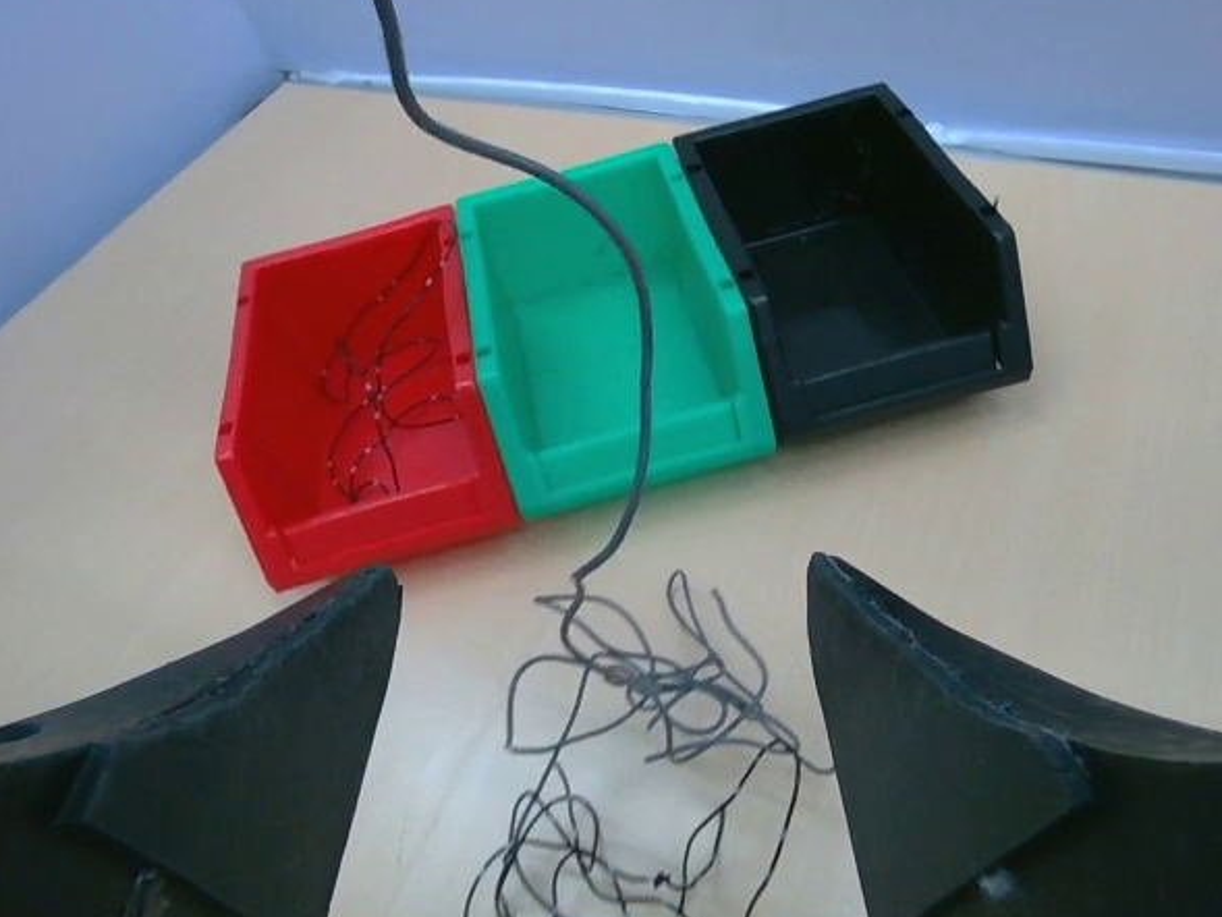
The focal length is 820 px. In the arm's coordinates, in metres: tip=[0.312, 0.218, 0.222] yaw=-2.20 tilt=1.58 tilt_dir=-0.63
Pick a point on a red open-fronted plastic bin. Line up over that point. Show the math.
Red open-fronted plastic bin: at (359, 457)
Where the gripper would land: (716, 871)
Error right in the picture ~ -0.173 m
Error up in the picture ~ 0.209 m
Picture right, in the arm's axes = (cos(yaw), sin(yaw)) = (cos(-2.20), sin(-2.20)) = (-0.589, -0.808)
Picture up, in the arm's axes = (-sin(yaw), cos(yaw)) = (0.808, -0.589)
Move = error right * picture right + error up * picture up = -0.173 * (-0.589, -0.808) + 0.209 * (0.808, -0.589) = (0.271, 0.017) m
Goal = tip + move = (0.312, 0.218) + (0.271, 0.017) = (0.583, 0.235) m
Length of the move = sqrt(0.271**2 + 0.017**2) = 0.272 m
Already lined up (within 0.02 m)? 0.272 >= 0.02, so no
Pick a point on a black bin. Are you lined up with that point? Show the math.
Black bin: at (870, 260)
Where the gripper would land: (716, 871)
Error right in the picture ~ 0.113 m
Error up in the picture ~ 0.314 m
Picture right, in the arm's axes = (cos(yaw), sin(yaw)) = (cos(-2.20), sin(-2.20)) = (-0.589, -0.808)
Picture up, in the arm's axes = (-sin(yaw), cos(yaw)) = (0.808, -0.589)
Move = error right * picture right + error up * picture up = 0.113 * (-0.589, -0.808) + 0.314 * (0.808, -0.589) = (0.187, -0.276) m
Goal = tip + move = (0.312, 0.218) + (0.187, -0.276) = (0.499, -0.058) m
Length of the move = sqrt(0.187**2 + (-0.276)**2) = 0.333 m
Lined up (within 0.02 m)? 0.333 >= 0.02, so no
